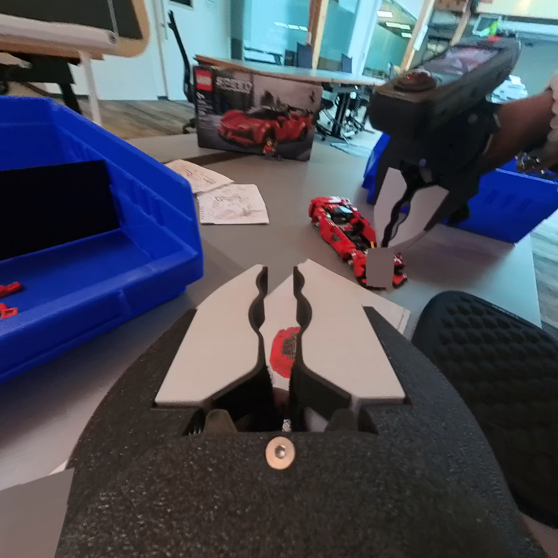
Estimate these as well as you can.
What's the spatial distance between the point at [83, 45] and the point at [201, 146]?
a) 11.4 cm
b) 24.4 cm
b

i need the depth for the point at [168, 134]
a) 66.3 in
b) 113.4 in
b

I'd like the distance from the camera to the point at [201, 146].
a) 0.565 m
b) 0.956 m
a

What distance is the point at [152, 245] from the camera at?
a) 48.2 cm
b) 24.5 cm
b

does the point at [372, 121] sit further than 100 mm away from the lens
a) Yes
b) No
a

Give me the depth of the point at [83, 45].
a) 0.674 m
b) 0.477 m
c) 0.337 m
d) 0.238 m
c

